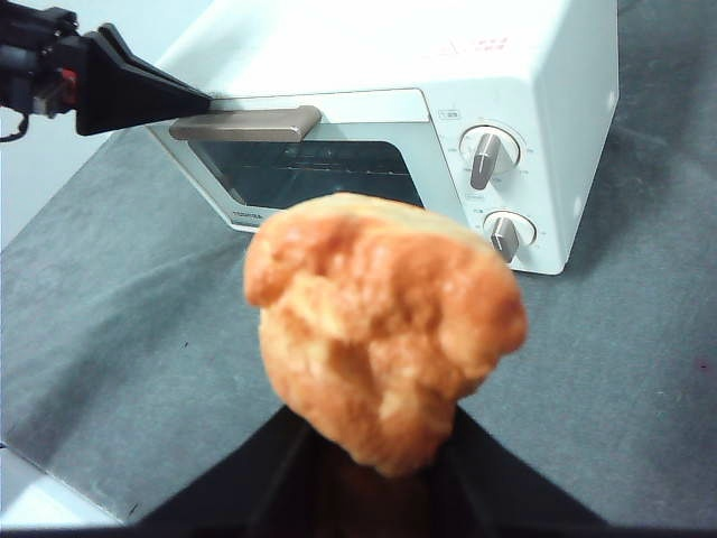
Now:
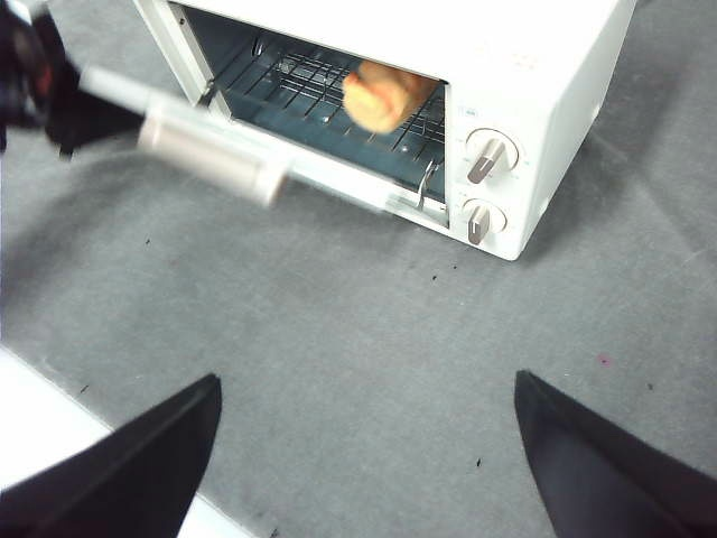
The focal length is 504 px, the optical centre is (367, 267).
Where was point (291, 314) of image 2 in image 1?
hidden
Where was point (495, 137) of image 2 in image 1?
[486, 132]
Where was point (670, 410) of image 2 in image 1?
out of view
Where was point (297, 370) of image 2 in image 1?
hidden
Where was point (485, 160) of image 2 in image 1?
[480, 158]
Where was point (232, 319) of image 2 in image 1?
[272, 406]
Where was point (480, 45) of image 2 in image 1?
[445, 46]
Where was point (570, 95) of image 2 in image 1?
[556, 66]
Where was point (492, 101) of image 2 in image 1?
[469, 93]
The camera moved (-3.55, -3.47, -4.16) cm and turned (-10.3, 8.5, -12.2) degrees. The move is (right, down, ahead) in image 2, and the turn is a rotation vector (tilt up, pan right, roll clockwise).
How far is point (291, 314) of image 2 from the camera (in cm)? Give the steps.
In image 1: hidden, so can't triangulate
Estimated depth ~ 47.3 cm
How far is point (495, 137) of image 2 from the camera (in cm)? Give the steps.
In image 1: (486, 132)
Lens distortion: small
Without the rotation = (486, 132) rotated by (10.3, -8.5, 12.2) degrees = (451, 57)
Parallax in y = 57 - 137 = -80 px
Pixels from centre = 57 - 267 = -210 px
Depth = (focal length * move down - pixels from centre * move ahead) / parallax = (504 * (-3.47) - (-210) * (-4.16)) / (-80) = (-1748.88 - 873.6) / (-80) = -2622.48 / (-80) = 32.8 cm
